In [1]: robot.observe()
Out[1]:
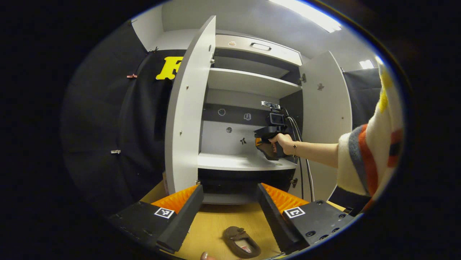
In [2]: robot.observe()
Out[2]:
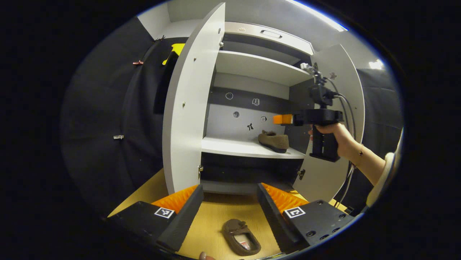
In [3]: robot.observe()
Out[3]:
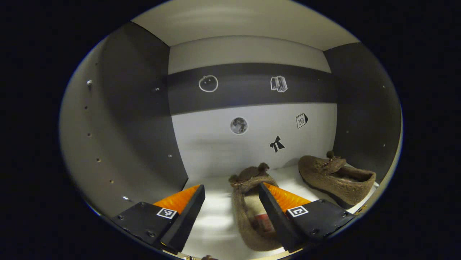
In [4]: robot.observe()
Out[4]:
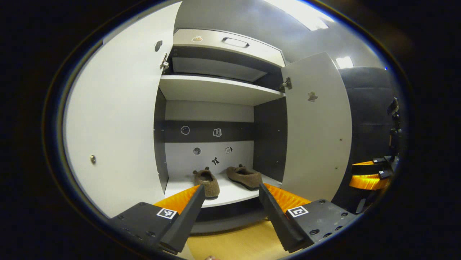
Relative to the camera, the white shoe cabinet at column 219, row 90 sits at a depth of 0.41 m.
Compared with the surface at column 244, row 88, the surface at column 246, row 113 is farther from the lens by 0.26 m.
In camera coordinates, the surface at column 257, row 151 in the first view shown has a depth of 0.74 m.
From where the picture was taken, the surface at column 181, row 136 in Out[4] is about 0.54 m away.
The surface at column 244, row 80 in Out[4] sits 0.65 m from the camera.
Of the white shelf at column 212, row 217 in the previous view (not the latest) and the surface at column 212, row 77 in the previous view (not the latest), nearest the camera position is the white shelf at column 212, row 217 in the previous view (not the latest).
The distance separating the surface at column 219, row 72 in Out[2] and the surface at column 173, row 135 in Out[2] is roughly 0.64 m.
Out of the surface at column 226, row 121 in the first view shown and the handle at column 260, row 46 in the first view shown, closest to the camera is the handle at column 260, row 46 in the first view shown.
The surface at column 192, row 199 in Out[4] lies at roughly 0.10 m from the camera.
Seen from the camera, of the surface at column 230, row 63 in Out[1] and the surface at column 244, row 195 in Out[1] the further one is the surface at column 230, row 63 in Out[1].
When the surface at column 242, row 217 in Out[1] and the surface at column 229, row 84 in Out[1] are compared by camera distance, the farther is the surface at column 229, row 84 in Out[1].
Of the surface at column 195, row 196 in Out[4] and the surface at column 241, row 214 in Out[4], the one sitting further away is the surface at column 241, row 214 in Out[4].
